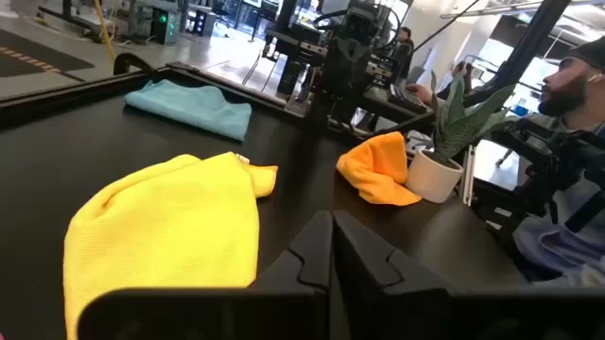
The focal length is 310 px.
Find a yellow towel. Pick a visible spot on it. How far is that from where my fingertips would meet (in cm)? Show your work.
Where the fingertips would meet: at (333, 226), depth ~ 11.0 cm
Yellow towel: at (163, 232), depth ~ 28.7 cm
Forward = object depth - fingertip depth = 28.7 - 11.0 = 17.7 cm
Right of the fingertips ~ -14.4 cm
Down from the fingertips ~ 3.8 cm
Distance = sqrt(forward**2 + right**2 + down**2) = sqrt(17.7**2 + (-14.4)**2 + 3.8**2) = 23.1 cm
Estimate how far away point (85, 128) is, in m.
0.408
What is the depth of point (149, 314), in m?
0.036
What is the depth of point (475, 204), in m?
0.855
